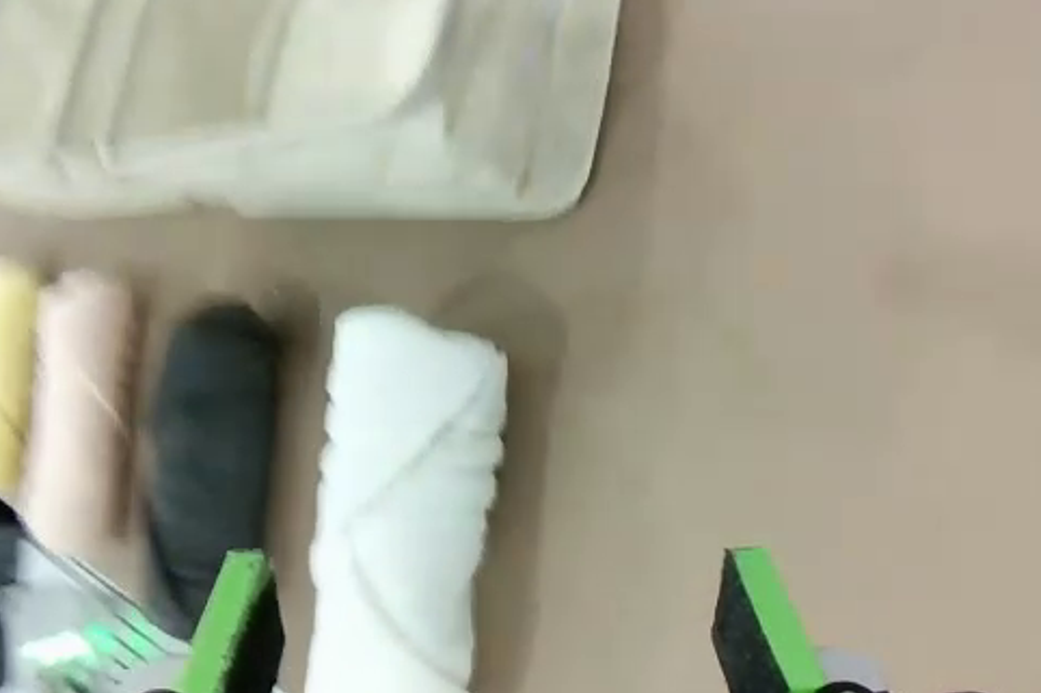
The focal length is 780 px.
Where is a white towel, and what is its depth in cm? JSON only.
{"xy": [400, 521], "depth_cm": 34.3}
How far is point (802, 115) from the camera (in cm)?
32.5
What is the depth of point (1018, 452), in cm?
27.2
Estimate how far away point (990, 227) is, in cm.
28.2
